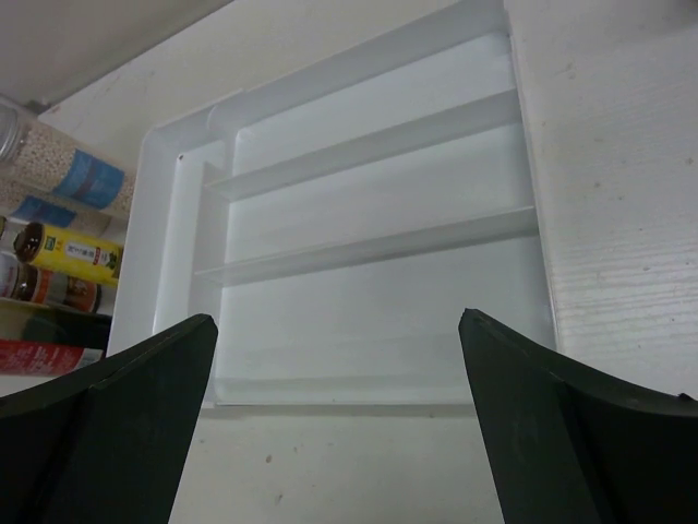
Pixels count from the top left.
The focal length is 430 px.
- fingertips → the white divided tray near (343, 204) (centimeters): 19.8
